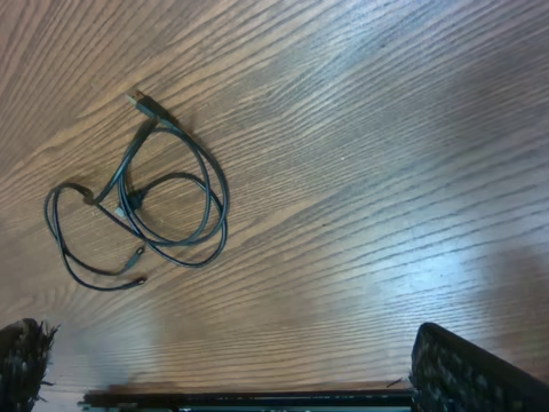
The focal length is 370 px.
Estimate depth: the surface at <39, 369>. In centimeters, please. 8.6
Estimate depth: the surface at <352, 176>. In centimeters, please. 28.6
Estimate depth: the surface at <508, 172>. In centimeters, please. 25.1
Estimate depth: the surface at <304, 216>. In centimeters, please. 31.5
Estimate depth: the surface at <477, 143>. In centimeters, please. 24.9
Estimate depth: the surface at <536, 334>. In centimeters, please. 29.0
